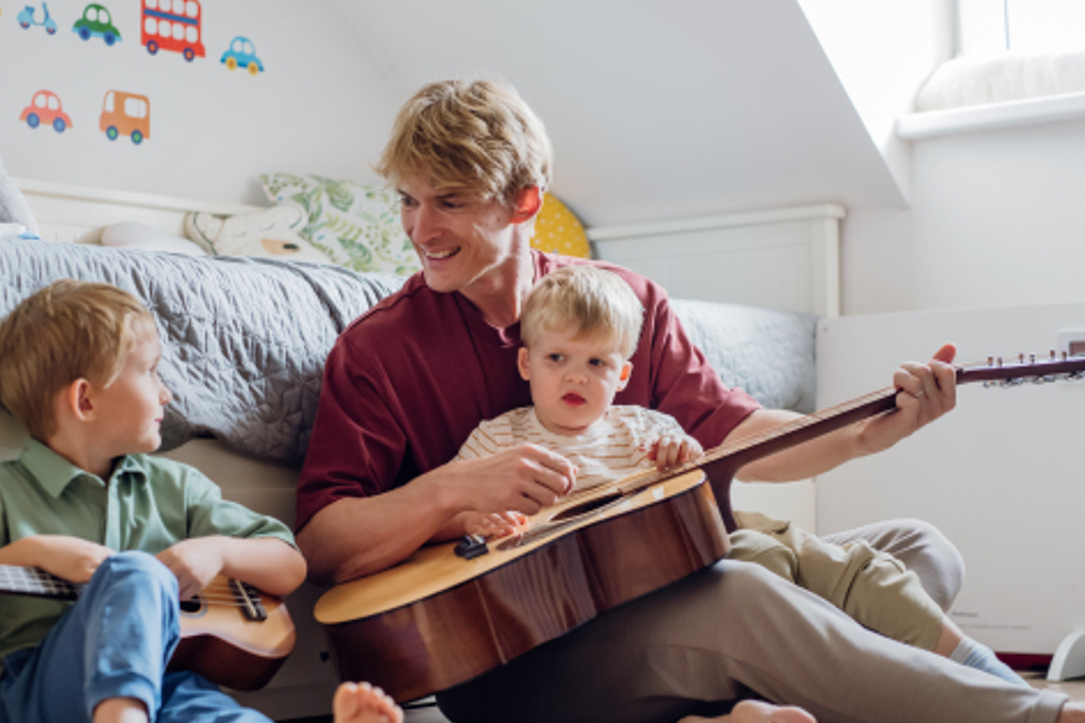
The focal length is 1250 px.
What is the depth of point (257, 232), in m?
2.793
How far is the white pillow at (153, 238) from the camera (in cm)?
253.3
